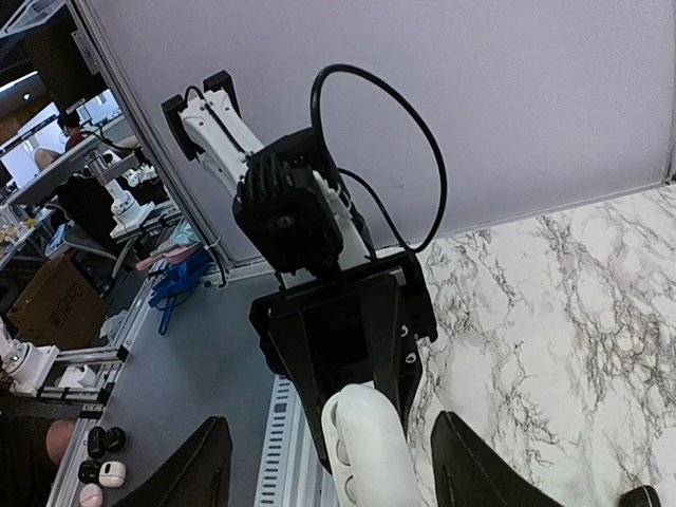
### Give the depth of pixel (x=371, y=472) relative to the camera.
4.2 inches

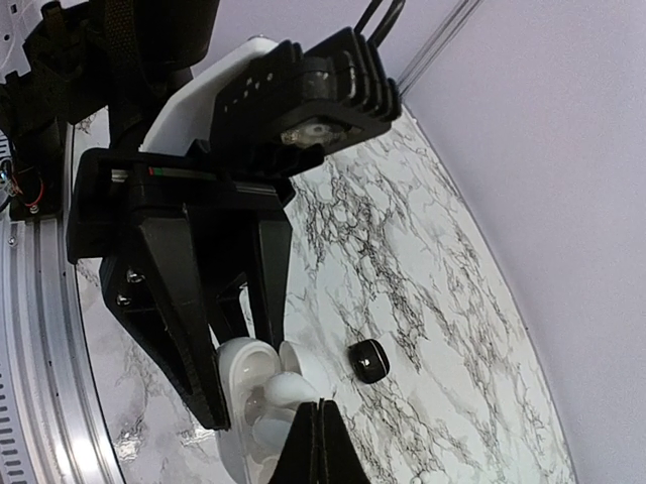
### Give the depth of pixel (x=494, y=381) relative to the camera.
19.5 inches

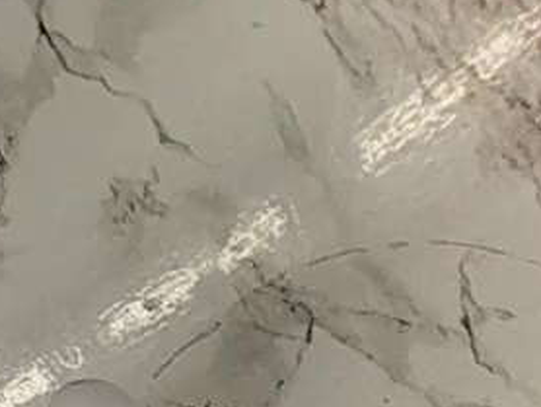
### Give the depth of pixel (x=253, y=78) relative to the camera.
6.3 inches

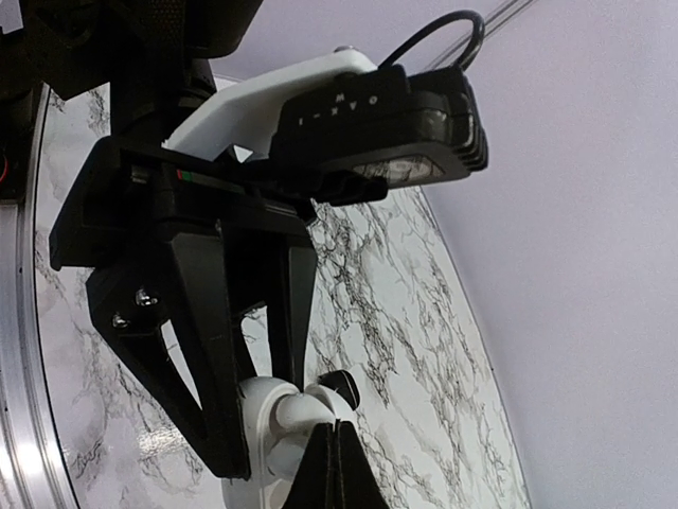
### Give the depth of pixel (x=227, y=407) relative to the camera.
3.8 inches

